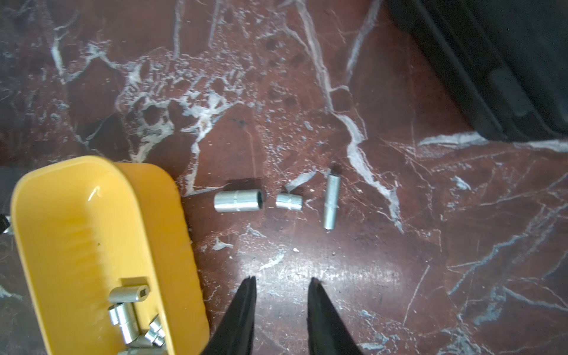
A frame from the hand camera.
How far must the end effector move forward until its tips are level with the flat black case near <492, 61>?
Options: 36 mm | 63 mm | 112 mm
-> 63 mm
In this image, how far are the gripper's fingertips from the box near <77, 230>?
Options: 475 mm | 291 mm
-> 291 mm
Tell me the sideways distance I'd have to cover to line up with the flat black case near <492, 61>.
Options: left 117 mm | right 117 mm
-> right 117 mm
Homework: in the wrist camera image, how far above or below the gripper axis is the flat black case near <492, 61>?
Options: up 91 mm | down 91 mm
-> up 91 mm
